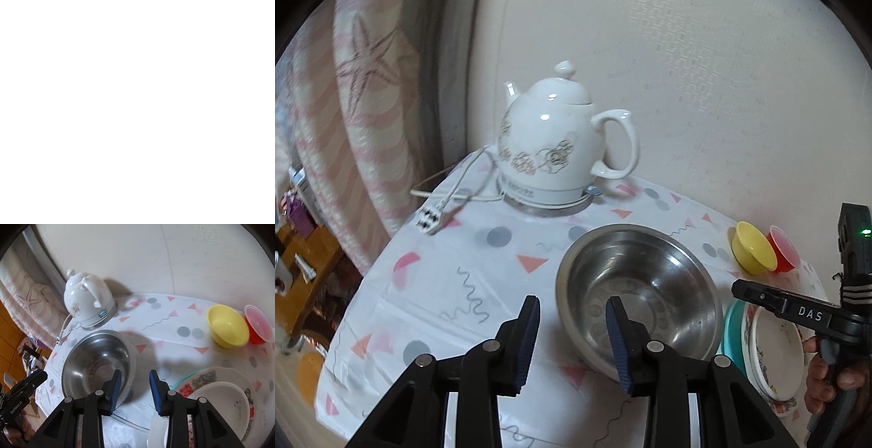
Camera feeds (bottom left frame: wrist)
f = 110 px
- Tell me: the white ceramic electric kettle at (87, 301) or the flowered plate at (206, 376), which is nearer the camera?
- the flowered plate
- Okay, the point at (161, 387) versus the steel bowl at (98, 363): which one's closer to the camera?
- the point at (161, 387)
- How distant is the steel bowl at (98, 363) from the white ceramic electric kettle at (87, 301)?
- 6.4 in
